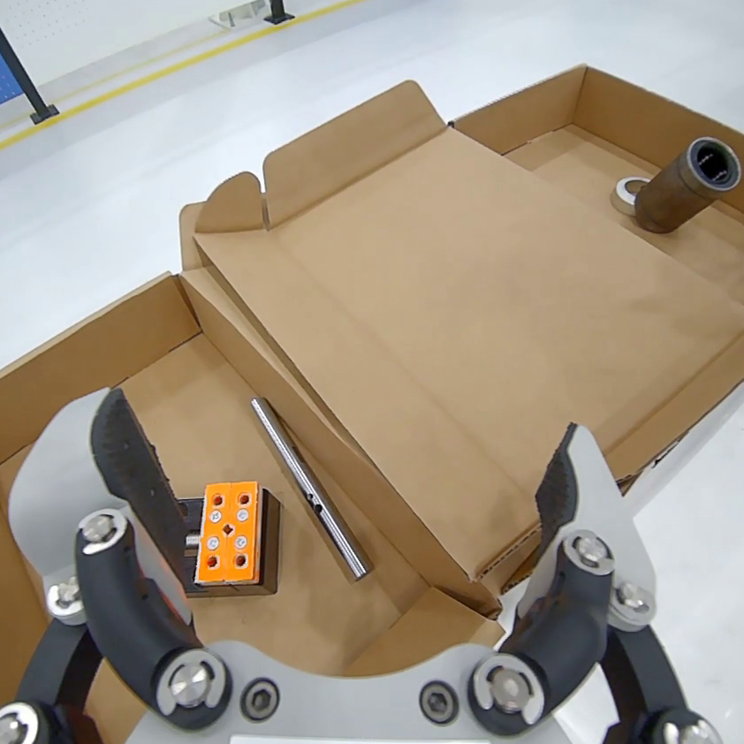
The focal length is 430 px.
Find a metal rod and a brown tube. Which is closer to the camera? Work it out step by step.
Metal rod: pixel (328, 514), depth: about 27.6 cm
Brown tube: pixel (709, 168), depth: about 35.3 cm
Comparison: 27.6 < 35.3
Closer: metal rod
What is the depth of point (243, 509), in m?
0.244
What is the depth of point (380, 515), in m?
0.258
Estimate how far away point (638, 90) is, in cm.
42.7
